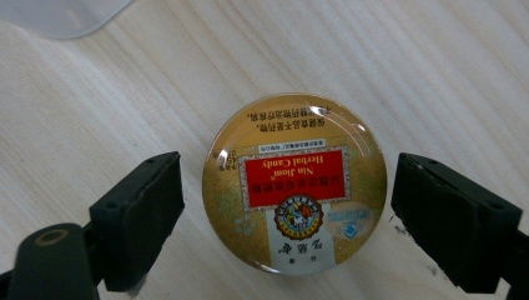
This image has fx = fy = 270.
Q: Measure the width of the round gold candy tin at (x=295, y=180) from the image. No need to be exact.
A: 6 centimeters.
Q: What depth would a depth sensor at the camera report for the round gold candy tin at (x=295, y=180)? No need to be exact.
A: 10 centimeters.
